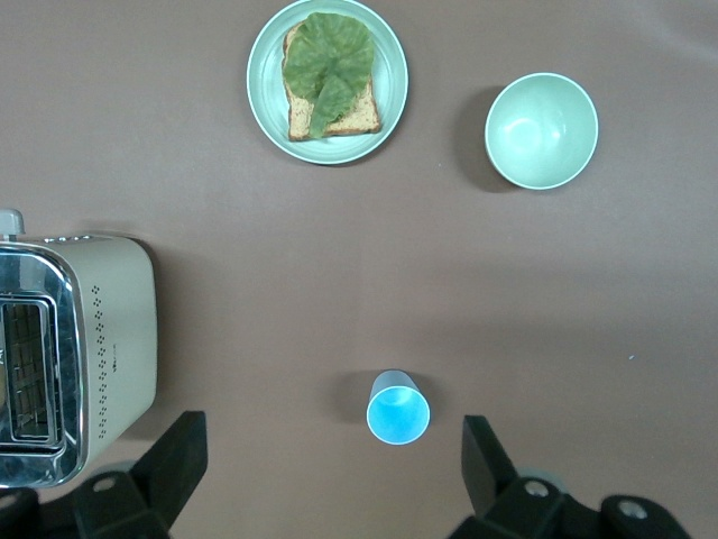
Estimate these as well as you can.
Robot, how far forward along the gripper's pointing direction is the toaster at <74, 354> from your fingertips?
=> 25.4 cm.
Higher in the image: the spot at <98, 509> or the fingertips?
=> The fingertips.
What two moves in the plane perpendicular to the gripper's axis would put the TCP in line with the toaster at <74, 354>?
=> Left by 27.2 cm and down by 3.8 cm.
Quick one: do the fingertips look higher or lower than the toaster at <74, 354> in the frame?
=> Lower.
